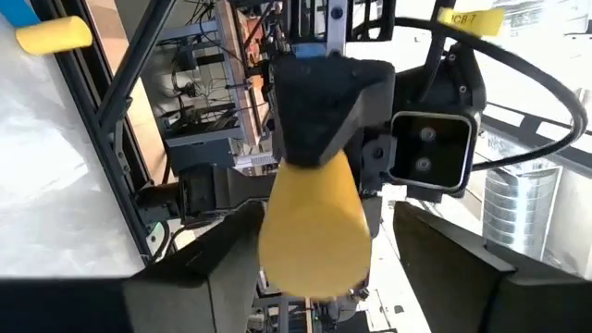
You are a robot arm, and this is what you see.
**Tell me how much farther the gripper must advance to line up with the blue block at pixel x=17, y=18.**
0.24 meters

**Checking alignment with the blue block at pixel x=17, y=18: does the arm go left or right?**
left

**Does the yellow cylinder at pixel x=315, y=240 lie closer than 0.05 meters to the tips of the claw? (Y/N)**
Y

